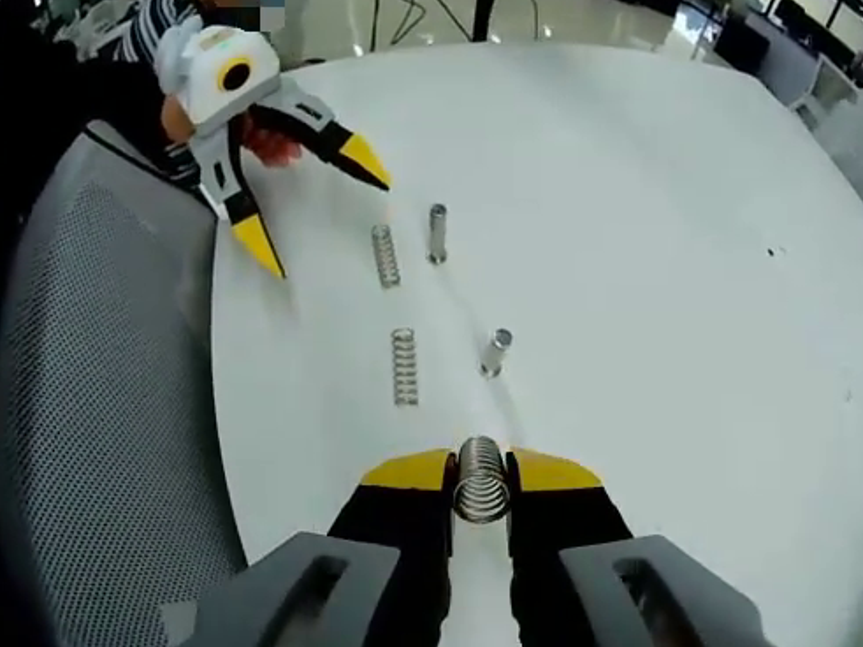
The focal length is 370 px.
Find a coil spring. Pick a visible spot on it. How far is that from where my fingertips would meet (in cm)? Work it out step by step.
Where the fingertips would meet: at (477, 463), depth ≈ 12.5 cm
Coil spring: at (405, 357), depth ≈ 25.8 cm
Ahead = object depth − fingertip depth = 25.8 − 12.5 = 13.3 cm
Right of the fingertips ≈ -4.7 cm
Down from the fingertips ≈ -1.6 cm
Total distance = √(ahead² + right² + down²) = √(13.3² + (-4.7)² + (-1.6)²) = 14.2 cm
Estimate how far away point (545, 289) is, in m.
0.29
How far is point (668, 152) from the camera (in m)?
0.41
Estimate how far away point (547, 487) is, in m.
0.08
